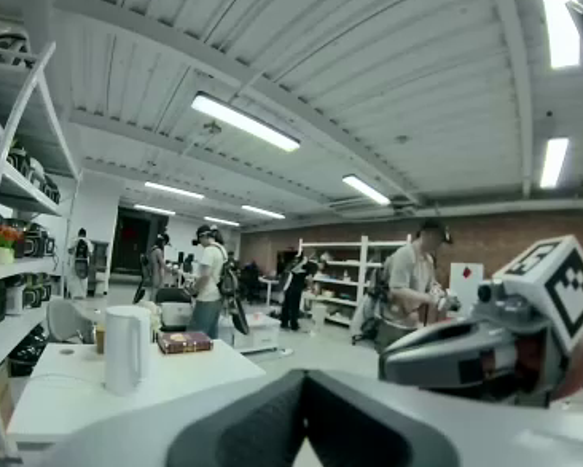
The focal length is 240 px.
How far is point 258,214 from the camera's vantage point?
20.828 ft

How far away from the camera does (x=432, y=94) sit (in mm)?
1982

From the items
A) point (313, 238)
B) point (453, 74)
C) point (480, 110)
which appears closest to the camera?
point (453, 74)

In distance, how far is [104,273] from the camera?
196.30 inches

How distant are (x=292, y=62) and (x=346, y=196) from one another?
370.5 centimetres

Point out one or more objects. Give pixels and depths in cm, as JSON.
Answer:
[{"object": "electric kettle", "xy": [121, 346], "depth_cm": 54.4}]

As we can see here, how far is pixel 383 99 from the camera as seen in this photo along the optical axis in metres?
2.213

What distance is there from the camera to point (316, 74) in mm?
2027

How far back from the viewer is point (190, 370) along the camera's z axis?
30.70 inches

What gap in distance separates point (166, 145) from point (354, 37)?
9.715ft

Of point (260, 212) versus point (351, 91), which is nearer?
point (351, 91)

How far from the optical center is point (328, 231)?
559.8 centimetres

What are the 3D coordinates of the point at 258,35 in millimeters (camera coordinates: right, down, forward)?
(-266, -1590, 1641)

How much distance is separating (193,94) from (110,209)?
4630 millimetres

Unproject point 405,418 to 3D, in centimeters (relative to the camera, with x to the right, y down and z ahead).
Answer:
(3.4, 5.5, 5.5)

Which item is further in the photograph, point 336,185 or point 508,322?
point 336,185

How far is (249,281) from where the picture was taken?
18.111 feet

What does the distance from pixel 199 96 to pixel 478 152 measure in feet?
11.100
